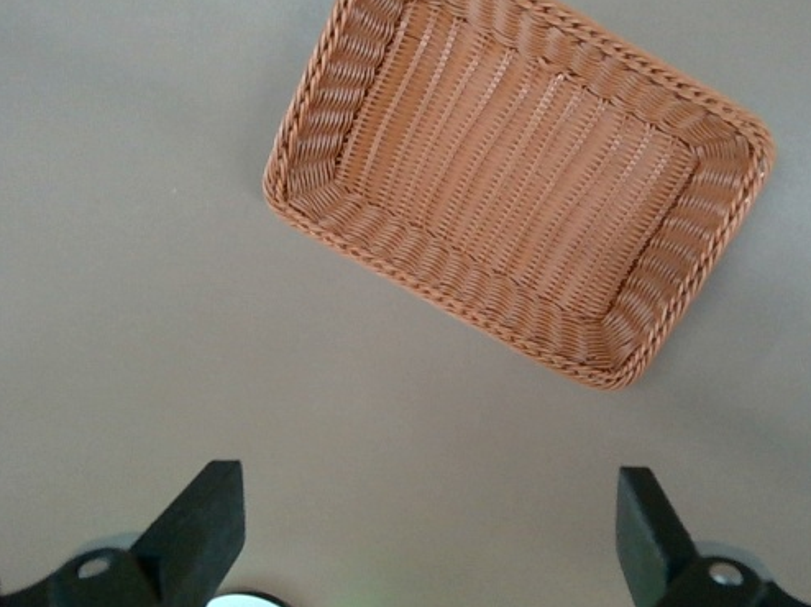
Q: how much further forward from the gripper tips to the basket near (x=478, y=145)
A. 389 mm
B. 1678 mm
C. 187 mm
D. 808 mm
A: A
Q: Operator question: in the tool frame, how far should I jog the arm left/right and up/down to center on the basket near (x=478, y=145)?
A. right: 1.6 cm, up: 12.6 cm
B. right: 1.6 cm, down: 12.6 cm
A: A
